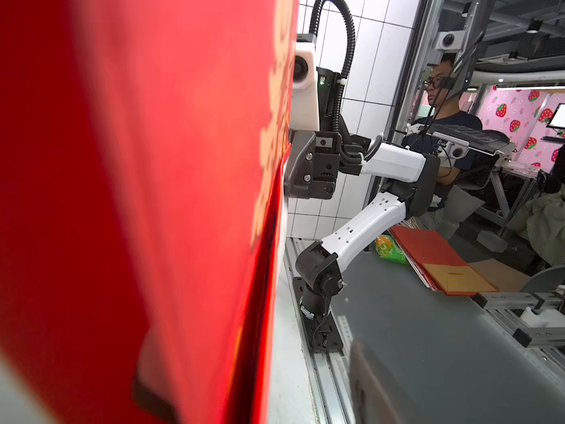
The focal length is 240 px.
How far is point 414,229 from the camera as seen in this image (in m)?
0.847

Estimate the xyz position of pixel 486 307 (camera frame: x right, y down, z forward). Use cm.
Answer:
(51.9, 22.8, 62.1)

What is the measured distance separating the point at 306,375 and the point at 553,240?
2.432 metres

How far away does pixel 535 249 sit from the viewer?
190.6 centimetres

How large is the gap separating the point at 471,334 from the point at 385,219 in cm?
32.6

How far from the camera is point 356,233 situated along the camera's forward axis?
19.07 inches

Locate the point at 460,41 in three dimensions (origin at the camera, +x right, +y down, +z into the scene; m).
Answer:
(0.413, -0.371, 0.567)

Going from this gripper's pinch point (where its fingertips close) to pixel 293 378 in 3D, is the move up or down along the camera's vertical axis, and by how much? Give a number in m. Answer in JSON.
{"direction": "down", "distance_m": 0.215}

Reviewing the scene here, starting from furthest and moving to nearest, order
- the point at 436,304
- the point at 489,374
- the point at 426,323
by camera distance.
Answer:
the point at 436,304
the point at 426,323
the point at 489,374

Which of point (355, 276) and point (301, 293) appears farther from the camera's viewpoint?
point (355, 276)

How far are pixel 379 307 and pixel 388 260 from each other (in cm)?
22.1

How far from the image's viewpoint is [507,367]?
48.4cm

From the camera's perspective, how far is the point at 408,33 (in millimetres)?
592

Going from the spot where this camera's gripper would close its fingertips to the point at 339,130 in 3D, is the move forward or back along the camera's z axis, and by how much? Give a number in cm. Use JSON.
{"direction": "forward", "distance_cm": 25.0}

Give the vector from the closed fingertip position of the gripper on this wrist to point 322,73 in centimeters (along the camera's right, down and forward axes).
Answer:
(5.2, -21.2, 20.4)

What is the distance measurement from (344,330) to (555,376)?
0.414 metres

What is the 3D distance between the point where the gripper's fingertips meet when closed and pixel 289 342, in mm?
413

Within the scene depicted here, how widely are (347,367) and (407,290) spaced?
0.317 m

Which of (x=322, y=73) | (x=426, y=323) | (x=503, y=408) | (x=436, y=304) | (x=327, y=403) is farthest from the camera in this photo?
(x=436, y=304)

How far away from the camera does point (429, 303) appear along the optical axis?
0.616m

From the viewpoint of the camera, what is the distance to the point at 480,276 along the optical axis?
2.333 ft

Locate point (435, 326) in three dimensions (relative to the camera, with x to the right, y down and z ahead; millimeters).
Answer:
(347, 244, 552)

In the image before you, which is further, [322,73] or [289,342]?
[289,342]

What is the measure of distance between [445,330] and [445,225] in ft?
4.005

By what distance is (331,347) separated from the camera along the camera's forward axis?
1.503 ft

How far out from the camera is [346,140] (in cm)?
35.5
